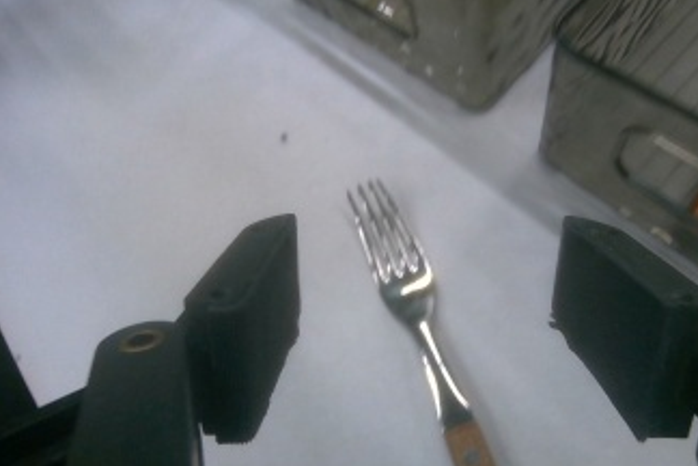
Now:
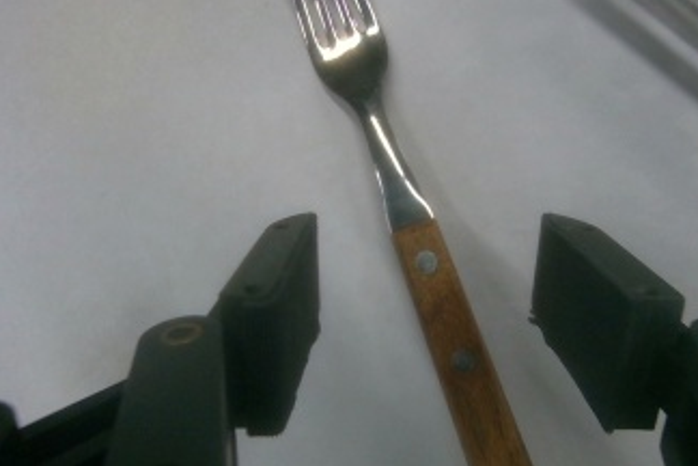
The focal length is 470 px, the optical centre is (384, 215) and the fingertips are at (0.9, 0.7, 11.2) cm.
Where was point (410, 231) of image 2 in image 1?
[457, 431]
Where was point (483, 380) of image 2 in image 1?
out of view
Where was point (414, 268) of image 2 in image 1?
[462, 462]
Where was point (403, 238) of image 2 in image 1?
[453, 437]
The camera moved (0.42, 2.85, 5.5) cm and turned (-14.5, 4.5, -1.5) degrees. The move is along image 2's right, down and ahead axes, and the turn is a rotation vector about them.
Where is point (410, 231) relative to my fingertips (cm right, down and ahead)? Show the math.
Match in image 1: (457, 431)
Lens distortion: small
Without the rotation = (457, 431) rotated by (14.5, -4.5, 1.5) degrees = (412, 299)
Shift in y = 299 − 231 = 68 px
Pixels from centre = 299 − 215 = 84 px
Depth = (focal length × move down − pixels from centre × move ahead) / shift = (470 × 2.85 − 84 × 5.5) / 68 = (1339.5 − 462) / 68 = 877.5 / 68 = 12.9 cm
Right of the camera = (x − centre x) × depth / focal length = (410 − 384) × 12.9 / 470 = 0.7 cm
Down from the camera = (y − centre y) × depth / focal length = (231 − 215) × 12.9 / 470 = 0.4 cm
Offset = (right, down, depth) − fingertips = (0.7, 0.4, 12.9) − (0.9, 0.7, 11.2) = (-0.2, -0.3, 1.7) cm
Between the fingers? no
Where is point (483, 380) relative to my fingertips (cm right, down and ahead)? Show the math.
Match in image 1: out of view, so can't triangulate
Depth by eye ≈ 12.1 cm
Right of the camera = (x − centre x) × depth / focal length = (483 − 384) × 12.1 / 470 = 2.5 cm
Down from the camera = (y − centre y) × depth / focal length = (380 − 215) × 12.1 / 470 = 4.2 cm
Offset = (right, down, depth) − fingertips = (2.5, 4.2, 12.1) − (0.9, 0.7, 11.2) = (1.6, 3.5, 0.9) cm
Between the fingers? no
